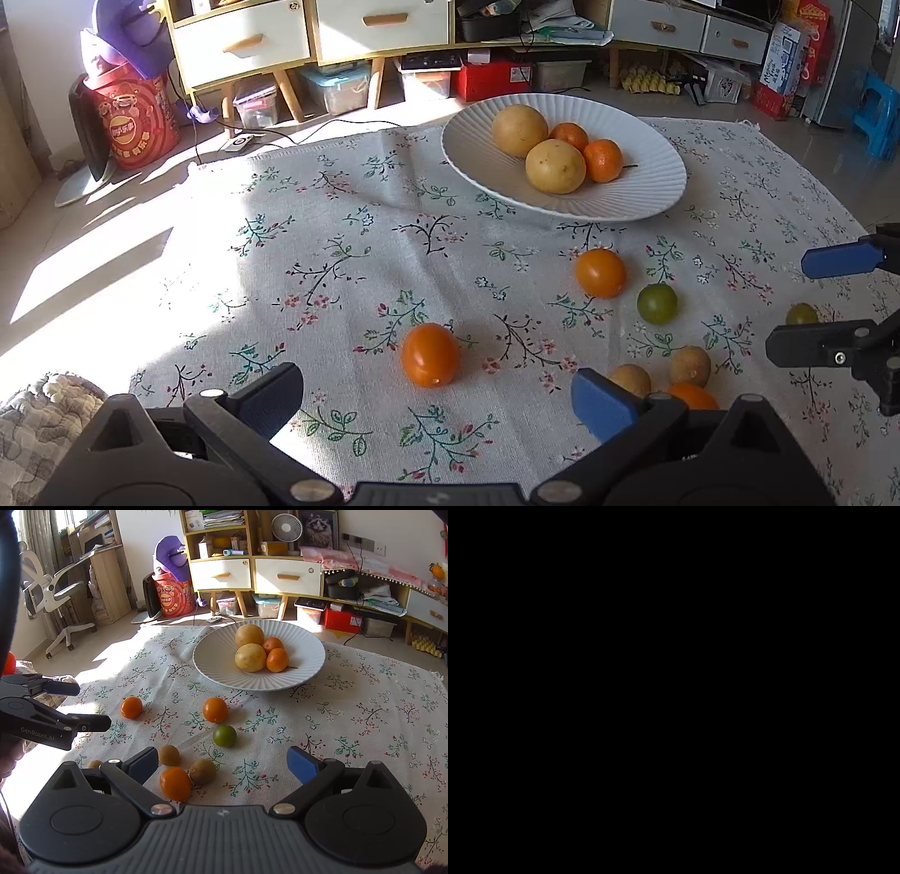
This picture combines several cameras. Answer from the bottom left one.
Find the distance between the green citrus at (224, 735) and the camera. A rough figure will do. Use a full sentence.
From the lens, the green citrus at (224, 735) is about 0.23m away.

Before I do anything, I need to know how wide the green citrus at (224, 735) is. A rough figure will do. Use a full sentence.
The physical width of the green citrus at (224, 735) comes out to 0.03m.

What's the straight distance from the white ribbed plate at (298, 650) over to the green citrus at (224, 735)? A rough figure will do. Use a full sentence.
The real-world distance between the white ribbed plate at (298, 650) and the green citrus at (224, 735) is approximately 0.20m.

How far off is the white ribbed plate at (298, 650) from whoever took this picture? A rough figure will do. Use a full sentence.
Measured from the camera, the white ribbed plate at (298, 650) is 0.33m away.

